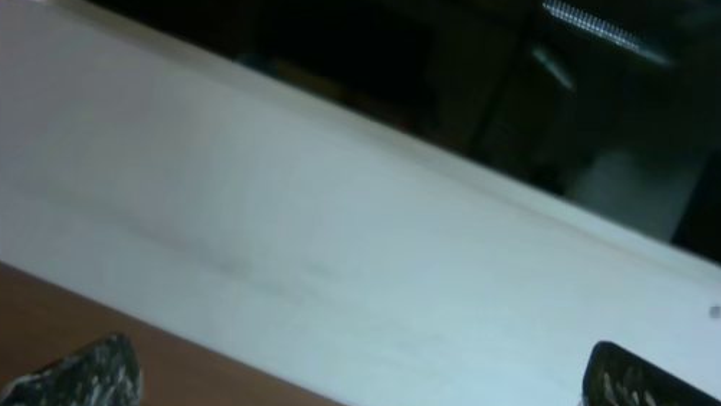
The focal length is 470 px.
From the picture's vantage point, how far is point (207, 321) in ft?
2.19

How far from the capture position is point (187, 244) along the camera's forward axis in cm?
65.2

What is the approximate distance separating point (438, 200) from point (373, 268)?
128 millimetres

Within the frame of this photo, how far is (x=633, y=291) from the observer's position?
2.074 ft

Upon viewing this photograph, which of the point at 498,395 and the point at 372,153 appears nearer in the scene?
the point at 372,153

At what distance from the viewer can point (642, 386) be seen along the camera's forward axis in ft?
0.25

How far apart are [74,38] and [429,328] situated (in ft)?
2.03

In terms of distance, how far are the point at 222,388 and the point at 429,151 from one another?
405 millimetres

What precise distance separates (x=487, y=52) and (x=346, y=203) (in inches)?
11.35

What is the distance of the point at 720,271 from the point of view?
62.5 centimetres

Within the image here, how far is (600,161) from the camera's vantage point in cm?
65.9

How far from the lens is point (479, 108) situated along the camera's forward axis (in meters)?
0.66

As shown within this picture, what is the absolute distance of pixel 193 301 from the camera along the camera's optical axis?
0.66 m

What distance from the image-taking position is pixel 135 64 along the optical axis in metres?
0.62

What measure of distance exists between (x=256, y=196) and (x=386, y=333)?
10.28 inches

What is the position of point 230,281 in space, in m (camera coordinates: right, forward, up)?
(-0.180, 0.656, -0.109)

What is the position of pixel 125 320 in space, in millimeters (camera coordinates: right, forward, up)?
(-326, 656, -163)

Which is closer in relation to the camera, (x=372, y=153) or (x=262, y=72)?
(x=372, y=153)

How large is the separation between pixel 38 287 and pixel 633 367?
29.72 inches

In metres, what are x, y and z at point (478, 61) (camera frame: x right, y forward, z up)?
(0.165, 0.647, 0.199)
